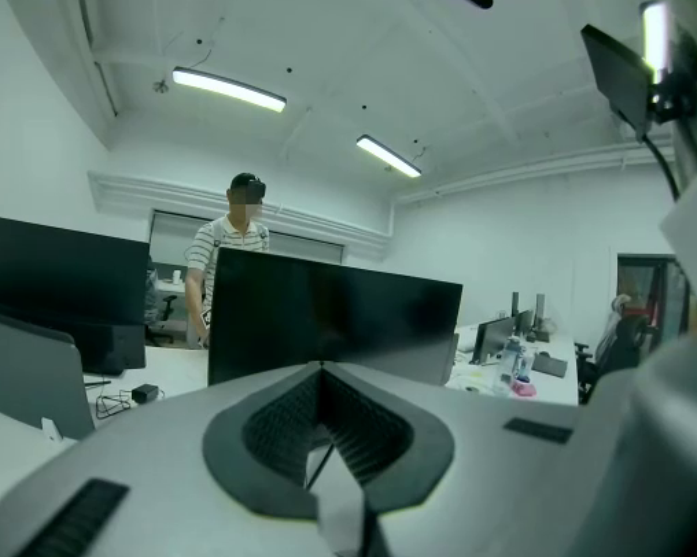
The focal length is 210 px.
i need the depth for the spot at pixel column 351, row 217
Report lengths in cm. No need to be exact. 388 centimeters
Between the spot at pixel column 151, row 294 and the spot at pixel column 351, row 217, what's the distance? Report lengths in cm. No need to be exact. 341 centimeters
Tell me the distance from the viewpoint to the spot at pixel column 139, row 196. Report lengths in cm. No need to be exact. 195 centimeters
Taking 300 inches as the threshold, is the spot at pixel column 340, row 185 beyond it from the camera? no
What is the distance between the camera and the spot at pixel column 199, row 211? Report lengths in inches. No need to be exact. 102 inches
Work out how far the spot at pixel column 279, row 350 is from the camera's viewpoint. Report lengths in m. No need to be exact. 0.31 meters
